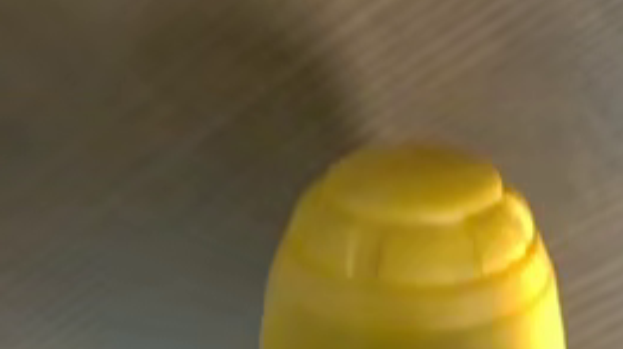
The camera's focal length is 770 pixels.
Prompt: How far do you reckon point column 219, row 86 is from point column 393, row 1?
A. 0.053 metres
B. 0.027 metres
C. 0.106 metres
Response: B

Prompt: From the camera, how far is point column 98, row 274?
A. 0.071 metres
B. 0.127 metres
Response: B

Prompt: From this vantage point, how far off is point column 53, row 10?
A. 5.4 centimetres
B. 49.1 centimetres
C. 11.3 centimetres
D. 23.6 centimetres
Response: C

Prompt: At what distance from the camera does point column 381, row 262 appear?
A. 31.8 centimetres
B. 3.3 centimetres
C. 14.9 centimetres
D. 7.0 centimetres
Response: D

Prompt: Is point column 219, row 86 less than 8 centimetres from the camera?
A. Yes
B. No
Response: B

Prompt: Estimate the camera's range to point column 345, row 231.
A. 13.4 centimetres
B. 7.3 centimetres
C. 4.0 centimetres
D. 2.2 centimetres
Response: B

